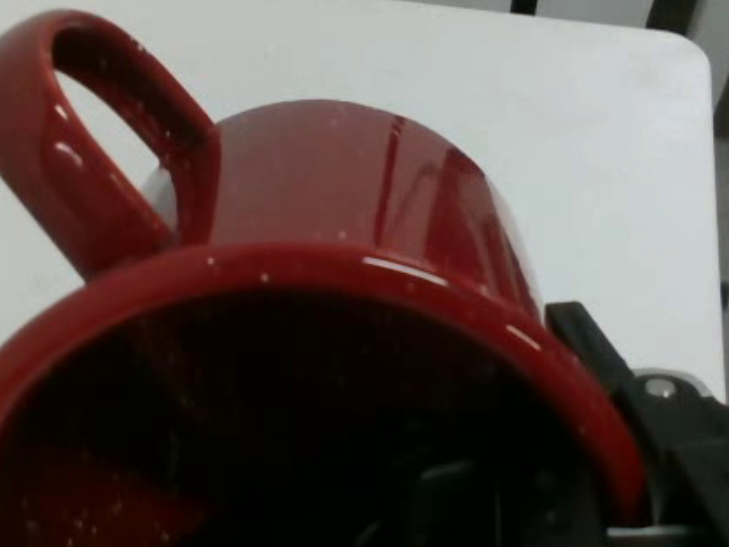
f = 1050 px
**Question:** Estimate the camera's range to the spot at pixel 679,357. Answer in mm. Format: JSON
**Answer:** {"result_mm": 511}

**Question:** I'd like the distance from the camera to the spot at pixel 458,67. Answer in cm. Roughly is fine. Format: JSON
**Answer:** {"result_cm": 63}

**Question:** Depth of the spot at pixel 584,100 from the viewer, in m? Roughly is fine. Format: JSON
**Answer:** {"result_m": 0.61}

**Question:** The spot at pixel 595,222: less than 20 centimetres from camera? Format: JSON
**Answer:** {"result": false}

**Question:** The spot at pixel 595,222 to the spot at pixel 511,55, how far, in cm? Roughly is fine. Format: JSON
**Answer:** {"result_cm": 14}

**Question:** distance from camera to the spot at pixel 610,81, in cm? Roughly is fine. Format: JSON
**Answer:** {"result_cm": 63}

